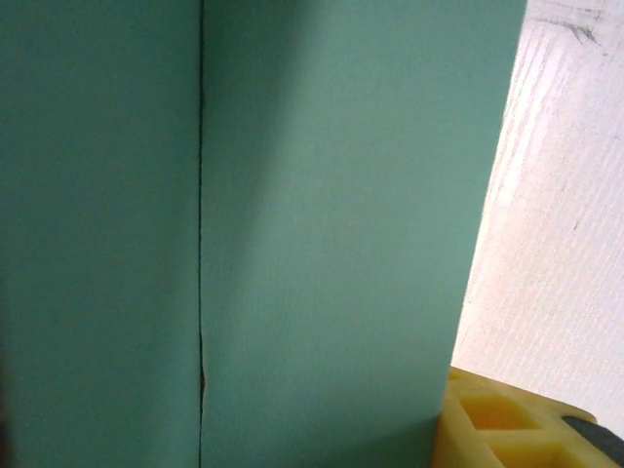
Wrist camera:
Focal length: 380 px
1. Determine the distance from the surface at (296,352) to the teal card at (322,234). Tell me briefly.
Close to 21 millimetres.
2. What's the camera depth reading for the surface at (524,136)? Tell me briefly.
Around 155 millimetres.
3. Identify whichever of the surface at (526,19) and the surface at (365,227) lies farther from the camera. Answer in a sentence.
The surface at (526,19) is more distant.
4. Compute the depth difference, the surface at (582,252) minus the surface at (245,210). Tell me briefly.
By about 107 millimetres.
